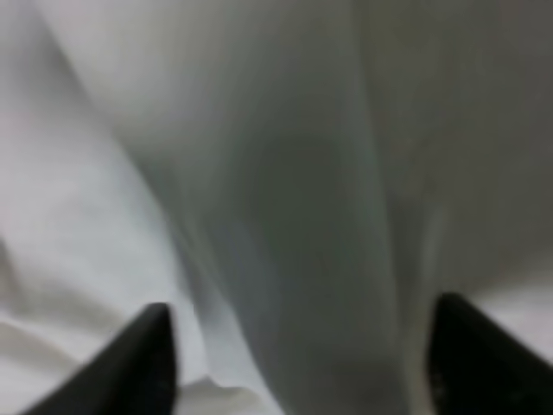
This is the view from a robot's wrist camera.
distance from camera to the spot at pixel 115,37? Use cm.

10.9 cm.

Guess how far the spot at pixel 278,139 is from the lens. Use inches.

4.6 in.

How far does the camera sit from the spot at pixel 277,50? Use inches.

4.2 in.

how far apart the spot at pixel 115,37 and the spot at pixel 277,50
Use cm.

3.4 cm.

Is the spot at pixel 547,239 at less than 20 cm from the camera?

Yes.

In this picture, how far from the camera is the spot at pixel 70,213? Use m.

0.128 m.

